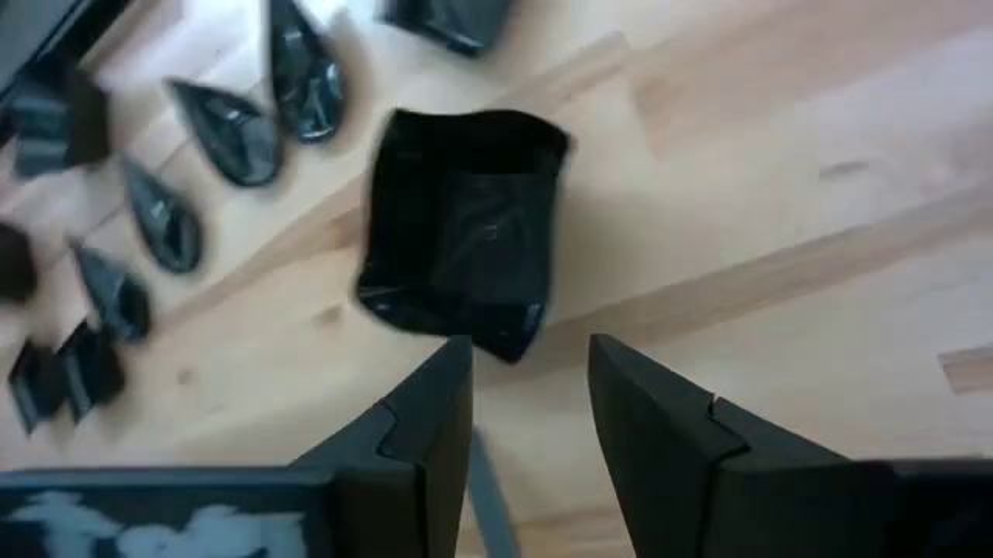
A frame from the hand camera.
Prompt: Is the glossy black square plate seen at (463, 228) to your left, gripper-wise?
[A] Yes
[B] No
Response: A

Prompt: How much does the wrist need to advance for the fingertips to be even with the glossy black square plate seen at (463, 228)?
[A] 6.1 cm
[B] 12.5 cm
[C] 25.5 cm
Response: B

